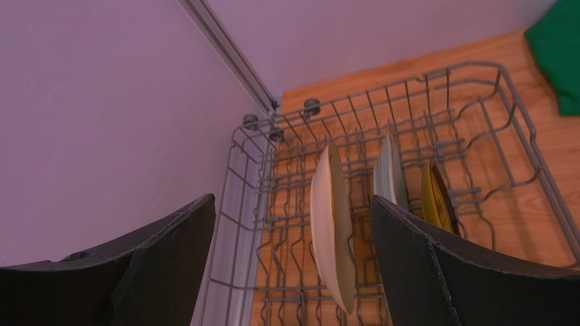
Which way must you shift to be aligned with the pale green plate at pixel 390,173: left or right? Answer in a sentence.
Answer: With respect to the fingers, the pale green plate at pixel 390,173 is located on the right.
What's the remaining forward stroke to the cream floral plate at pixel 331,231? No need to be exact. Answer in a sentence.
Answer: Ignoring sideways offset, the cream floral plate at pixel 331,231 is ahead of the fingertips along the tool axis by 5 cm.
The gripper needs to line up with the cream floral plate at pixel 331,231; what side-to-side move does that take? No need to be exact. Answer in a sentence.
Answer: The lateral offset of the cream floral plate at pixel 331,231 from the gripper fingertips is 4 cm right.
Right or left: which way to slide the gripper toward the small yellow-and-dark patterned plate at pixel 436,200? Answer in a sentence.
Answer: For alignment with the small yellow-and-dark patterned plate at pixel 436,200, the direction of travel is right.
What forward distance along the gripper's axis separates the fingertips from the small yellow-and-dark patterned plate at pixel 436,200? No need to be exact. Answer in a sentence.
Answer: The fingertips would come level with the small yellow-and-dark patterned plate at pixel 436,200 after a forward move of 8 cm.
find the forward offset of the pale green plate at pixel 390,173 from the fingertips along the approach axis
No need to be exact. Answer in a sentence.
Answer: In the gripper's forward direction, the gap from the tips to the pale green plate at pixel 390,173 measures 9 cm.
